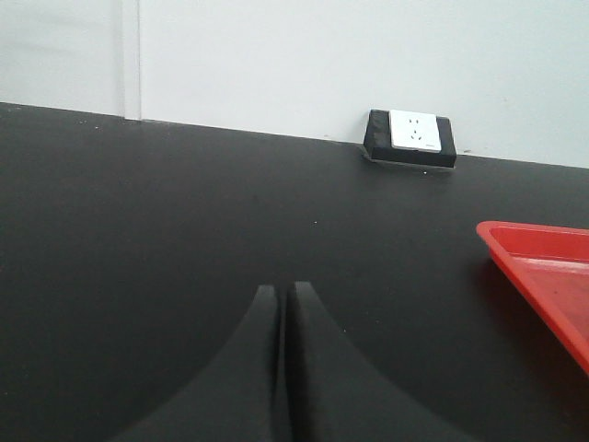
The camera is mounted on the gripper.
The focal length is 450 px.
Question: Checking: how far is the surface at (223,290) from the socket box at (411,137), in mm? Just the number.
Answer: 522

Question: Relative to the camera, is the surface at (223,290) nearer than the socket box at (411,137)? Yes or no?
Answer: yes

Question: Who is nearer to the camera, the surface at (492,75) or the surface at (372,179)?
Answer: surface at (372,179)

